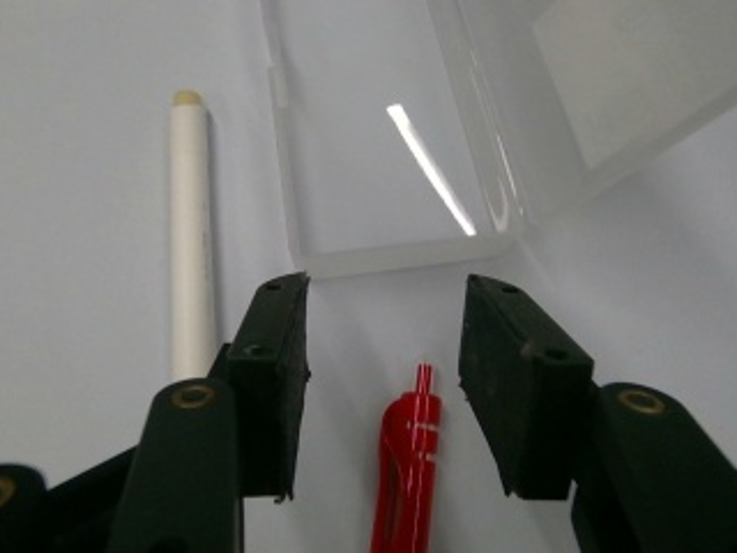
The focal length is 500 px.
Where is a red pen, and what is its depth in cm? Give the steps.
Pixel: (406, 461)
Edges: (379, 456), (434, 461)
Apparent size = sqrt((434 - 379)^2 + (461 - 456)^2) = 55 px
True size: about 1.5 cm
Depth = focal length * true size / apparent size = 500 * 1.5 / 55 = 13.6 cm
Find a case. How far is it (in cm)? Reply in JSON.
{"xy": [390, 139], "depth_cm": 18.4}
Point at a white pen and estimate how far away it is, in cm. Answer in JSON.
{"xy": [192, 231], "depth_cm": 16.2}
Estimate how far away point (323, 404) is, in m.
0.149
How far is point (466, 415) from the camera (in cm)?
14.7
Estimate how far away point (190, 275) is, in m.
0.156
